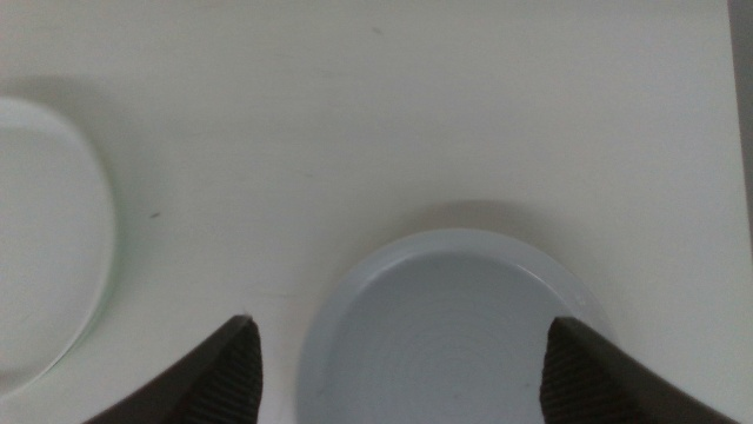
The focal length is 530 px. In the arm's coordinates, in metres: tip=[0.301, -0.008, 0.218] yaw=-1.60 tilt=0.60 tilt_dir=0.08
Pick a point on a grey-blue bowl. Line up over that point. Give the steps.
Grey-blue bowl: pixel (453, 324)
Where the gripper would land: (412, 352)
Error right in the picture ≈ 0.024 m
Error up in the picture ≈ 0.017 m
Picture right, in the arm's axes = (cos(yaw), sin(yaw)) = (cos(-1.60), sin(-1.60)) = (-0.029, -1.000)
Picture up, in the arm's axes = (-sin(yaw), cos(yaw)) = (1.000, -0.029)
Move = error right × picture right + error up × picture up = 0.024 × (-0.029, -1.000) + 0.017 × (1.000, -0.029) = (0.016, -0.024) m
Target = tip + move = (0.301, -0.008) + (0.016, -0.024) = (0.317, -0.032) m
Distance to move = √(0.016² + (-0.024)²) = 0.029 m
Lined up to begin with (within 0.02 m)? 0.029 ≥ 0.02, so no
